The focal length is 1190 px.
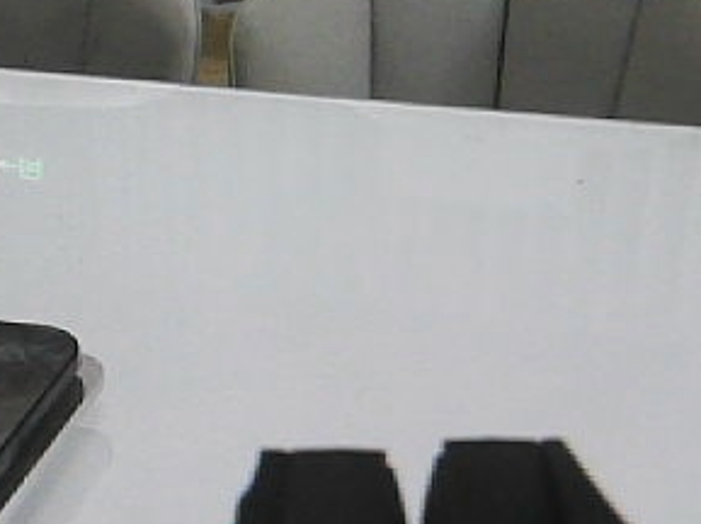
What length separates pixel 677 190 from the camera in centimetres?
73.6

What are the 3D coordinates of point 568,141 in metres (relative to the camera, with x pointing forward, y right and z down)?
(0.813, 0.150, -0.083)

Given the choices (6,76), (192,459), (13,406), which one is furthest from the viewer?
(6,76)

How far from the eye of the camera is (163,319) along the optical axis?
22.25 inches

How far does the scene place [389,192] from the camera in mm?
721

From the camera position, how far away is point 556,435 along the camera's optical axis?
1.589 ft

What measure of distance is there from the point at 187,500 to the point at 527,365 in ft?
0.569

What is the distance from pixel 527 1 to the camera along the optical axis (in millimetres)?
1135

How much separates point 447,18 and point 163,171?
493 mm

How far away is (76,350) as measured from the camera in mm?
462

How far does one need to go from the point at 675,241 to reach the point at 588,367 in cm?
16.1

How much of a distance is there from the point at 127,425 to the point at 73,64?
76.7cm

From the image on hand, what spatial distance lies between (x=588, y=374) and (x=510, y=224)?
16.7cm

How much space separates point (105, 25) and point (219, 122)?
372 millimetres

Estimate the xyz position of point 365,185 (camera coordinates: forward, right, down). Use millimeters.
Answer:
(728, 9, -47)

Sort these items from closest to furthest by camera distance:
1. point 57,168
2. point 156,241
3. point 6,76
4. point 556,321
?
point 556,321 < point 156,241 < point 57,168 < point 6,76

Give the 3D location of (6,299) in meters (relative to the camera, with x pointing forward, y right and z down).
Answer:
(0.578, -0.164, 0.018)

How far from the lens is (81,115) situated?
833 mm

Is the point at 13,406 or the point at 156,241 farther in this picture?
the point at 156,241

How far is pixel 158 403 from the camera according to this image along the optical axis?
1.628ft

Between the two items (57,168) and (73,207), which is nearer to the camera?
(73,207)

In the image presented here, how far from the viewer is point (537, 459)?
0.120 metres
